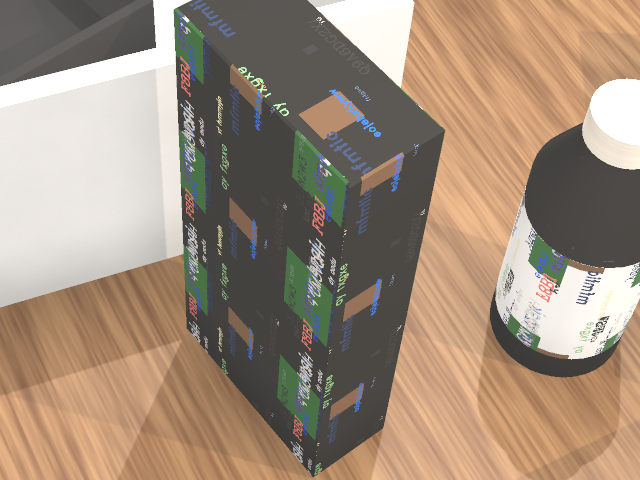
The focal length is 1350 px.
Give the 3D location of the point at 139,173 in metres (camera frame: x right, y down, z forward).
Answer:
(-0.070, -0.026, 0.527)

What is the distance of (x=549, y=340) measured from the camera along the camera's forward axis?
1.763 ft

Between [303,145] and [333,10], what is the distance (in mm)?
134

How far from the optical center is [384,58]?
1.735 ft

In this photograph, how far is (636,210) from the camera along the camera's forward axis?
476 mm

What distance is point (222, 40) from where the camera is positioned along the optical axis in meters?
0.402

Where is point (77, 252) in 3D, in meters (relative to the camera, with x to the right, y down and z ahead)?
(-0.099, 0.005, 0.552)

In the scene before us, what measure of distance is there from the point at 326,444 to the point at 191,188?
111 mm

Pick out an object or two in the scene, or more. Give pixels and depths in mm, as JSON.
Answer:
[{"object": "box", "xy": [298, 215], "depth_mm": 411}]

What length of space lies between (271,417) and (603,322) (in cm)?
13.4

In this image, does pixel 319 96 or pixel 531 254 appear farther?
pixel 531 254

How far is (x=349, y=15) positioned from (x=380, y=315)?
12.0cm

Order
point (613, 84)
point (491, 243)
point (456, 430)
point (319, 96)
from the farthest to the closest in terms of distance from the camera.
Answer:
point (491, 243) > point (456, 430) > point (613, 84) > point (319, 96)

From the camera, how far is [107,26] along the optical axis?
600 mm

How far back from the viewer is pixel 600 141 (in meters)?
0.462

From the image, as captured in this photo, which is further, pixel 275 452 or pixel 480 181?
pixel 480 181

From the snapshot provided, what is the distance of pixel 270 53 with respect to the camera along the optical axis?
400 millimetres

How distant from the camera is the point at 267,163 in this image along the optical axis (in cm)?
41.1
